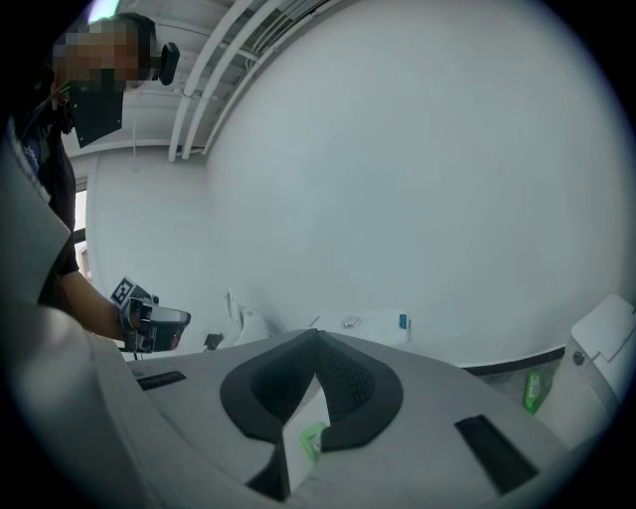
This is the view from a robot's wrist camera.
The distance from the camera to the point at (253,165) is 129 cm.
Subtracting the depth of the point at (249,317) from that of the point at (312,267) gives -31 cm.
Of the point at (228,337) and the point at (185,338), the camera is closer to the point at (228,337).
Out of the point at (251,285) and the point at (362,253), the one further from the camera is the point at (251,285).
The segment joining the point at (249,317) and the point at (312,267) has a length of 91 cm.
